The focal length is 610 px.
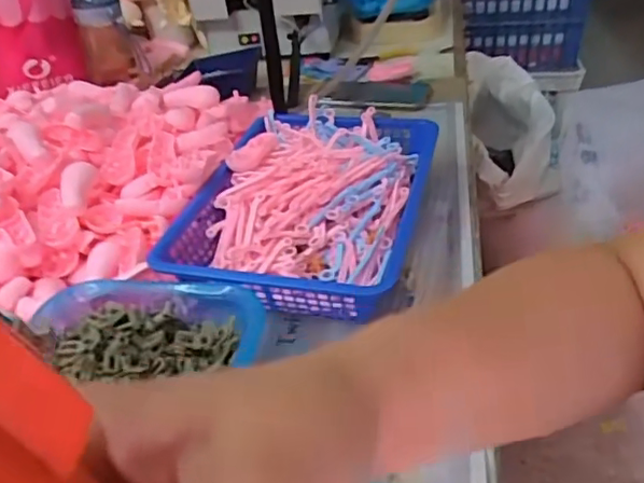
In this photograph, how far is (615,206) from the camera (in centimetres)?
132.4

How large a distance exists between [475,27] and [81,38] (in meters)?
0.90

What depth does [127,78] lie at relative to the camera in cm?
94.4

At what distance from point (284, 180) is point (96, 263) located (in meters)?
0.19

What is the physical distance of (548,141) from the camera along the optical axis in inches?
47.91

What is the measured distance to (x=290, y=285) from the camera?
47.0cm

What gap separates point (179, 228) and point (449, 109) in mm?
427

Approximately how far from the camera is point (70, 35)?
865 millimetres

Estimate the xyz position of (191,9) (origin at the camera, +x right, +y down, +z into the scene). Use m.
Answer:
(-0.214, -0.379, 0.995)

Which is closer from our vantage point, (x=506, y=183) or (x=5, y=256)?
(x=5, y=256)

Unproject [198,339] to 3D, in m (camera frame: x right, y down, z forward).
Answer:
(-0.092, 0.073, 0.453)

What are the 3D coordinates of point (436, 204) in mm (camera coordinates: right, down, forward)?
(121, -39, 644)

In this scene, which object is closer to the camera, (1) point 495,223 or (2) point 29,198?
(2) point 29,198

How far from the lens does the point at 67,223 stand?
549mm

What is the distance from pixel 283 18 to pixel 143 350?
61.0cm

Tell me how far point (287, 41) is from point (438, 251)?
508 millimetres

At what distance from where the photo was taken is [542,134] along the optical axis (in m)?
1.19

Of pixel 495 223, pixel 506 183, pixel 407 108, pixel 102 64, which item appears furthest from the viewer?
pixel 495 223

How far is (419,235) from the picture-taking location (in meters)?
0.60

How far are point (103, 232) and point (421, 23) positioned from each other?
0.67 meters

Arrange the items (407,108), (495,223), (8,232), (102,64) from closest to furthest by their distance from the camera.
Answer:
1. (8,232)
2. (407,108)
3. (102,64)
4. (495,223)

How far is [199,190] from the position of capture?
23.37 inches
